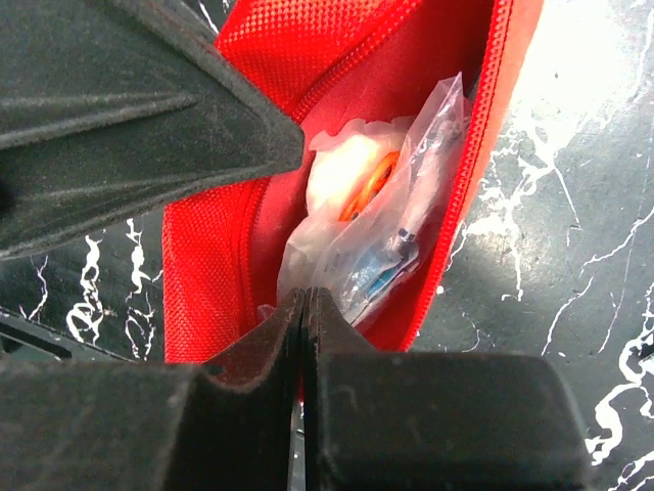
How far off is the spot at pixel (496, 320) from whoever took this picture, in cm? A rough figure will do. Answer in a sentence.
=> The estimated depth of the spot at pixel (496, 320) from the camera is 23 cm.
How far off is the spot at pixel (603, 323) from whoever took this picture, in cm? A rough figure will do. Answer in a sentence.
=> The estimated depth of the spot at pixel (603, 323) from the camera is 22 cm.
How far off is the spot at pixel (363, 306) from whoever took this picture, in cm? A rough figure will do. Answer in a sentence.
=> The estimated depth of the spot at pixel (363, 306) from the camera is 13 cm.
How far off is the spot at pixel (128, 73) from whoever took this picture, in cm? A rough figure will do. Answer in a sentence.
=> The estimated depth of the spot at pixel (128, 73) from the camera is 8 cm.
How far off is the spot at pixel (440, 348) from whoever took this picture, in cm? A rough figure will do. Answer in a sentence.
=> The estimated depth of the spot at pixel (440, 348) from the camera is 24 cm.
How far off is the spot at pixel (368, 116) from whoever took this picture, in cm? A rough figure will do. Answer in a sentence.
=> The estimated depth of the spot at pixel (368, 116) from the camera is 13 cm.
